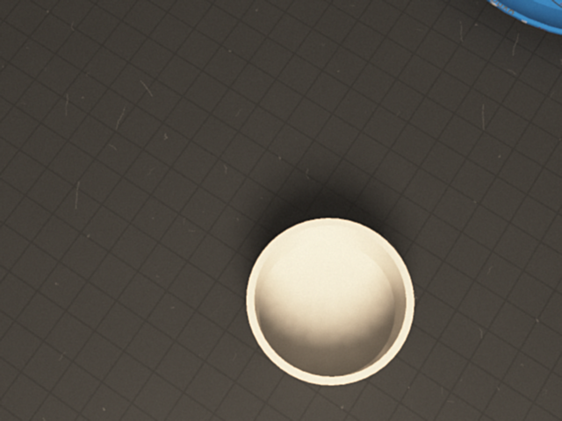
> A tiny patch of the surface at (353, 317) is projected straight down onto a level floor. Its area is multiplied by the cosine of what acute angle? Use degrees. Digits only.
0
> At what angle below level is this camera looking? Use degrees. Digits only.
75
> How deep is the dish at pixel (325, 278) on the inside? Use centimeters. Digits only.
3.4
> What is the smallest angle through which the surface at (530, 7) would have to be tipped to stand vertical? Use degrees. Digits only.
70
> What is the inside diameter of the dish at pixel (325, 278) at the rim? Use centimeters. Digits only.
8.4
